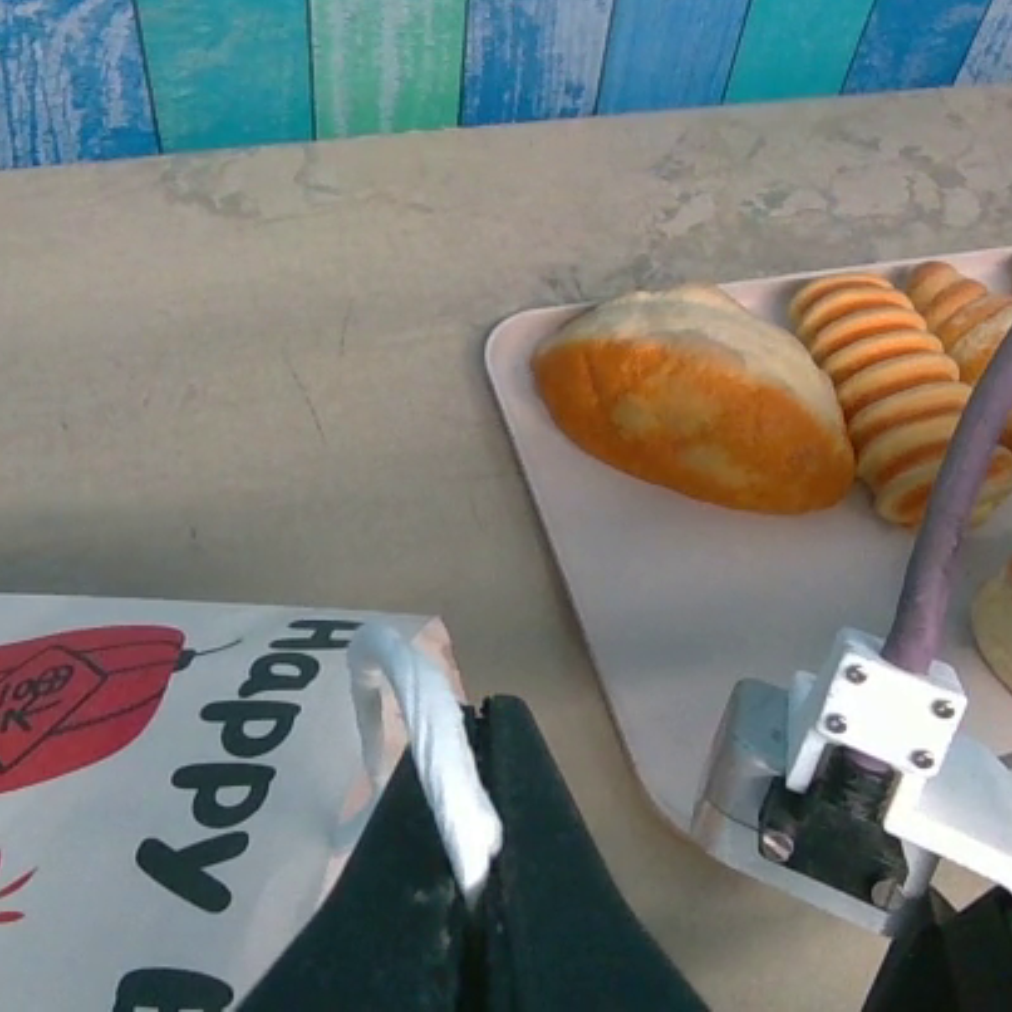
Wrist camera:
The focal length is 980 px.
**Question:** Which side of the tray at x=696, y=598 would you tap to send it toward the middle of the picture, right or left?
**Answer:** right

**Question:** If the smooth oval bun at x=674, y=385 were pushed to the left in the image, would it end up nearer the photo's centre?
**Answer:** yes

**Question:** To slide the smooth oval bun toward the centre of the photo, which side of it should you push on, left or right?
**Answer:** right

